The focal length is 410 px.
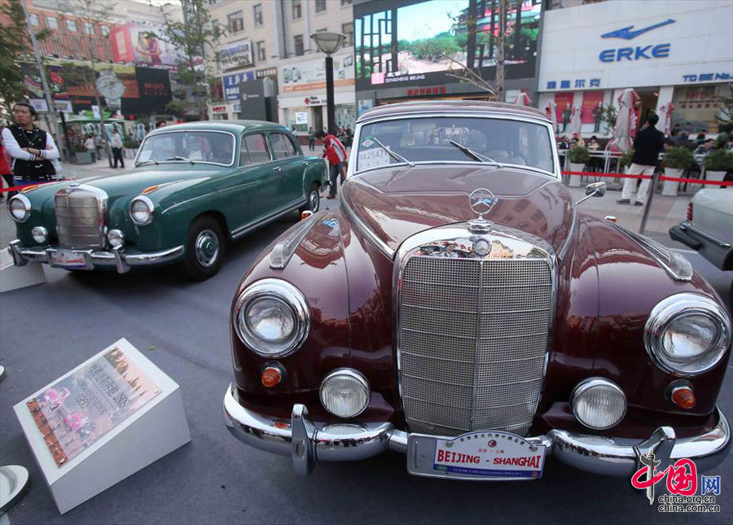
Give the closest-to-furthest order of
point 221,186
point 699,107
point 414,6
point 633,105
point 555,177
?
1. point 555,177
2. point 221,186
3. point 633,105
4. point 699,107
5. point 414,6

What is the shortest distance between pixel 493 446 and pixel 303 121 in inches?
1276

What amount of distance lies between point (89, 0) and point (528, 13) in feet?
65.7

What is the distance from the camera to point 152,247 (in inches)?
165

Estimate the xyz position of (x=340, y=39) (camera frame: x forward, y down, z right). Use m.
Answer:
(8.82, -4.80, -0.57)

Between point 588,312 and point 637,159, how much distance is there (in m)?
8.57

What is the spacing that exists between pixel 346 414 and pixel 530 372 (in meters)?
0.80

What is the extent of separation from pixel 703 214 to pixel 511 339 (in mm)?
3985

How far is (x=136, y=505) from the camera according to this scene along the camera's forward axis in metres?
2.04

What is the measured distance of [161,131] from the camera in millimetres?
5805

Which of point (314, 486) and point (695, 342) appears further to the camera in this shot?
point (314, 486)

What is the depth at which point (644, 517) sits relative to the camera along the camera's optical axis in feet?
6.44

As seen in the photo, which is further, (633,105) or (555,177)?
(633,105)

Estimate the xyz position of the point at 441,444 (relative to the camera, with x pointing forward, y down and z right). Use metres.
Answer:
(1.63, 0.73, 0.30)

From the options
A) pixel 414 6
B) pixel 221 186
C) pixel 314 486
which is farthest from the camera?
pixel 414 6

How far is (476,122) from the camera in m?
3.27

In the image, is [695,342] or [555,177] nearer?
[695,342]

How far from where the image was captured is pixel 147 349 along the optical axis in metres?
3.51

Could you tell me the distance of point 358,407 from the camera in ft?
5.78

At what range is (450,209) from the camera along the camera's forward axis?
2.04 metres

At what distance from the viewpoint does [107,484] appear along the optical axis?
2104 mm

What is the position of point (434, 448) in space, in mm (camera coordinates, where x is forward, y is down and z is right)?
(1642, 744, 272)

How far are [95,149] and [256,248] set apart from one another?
21322mm
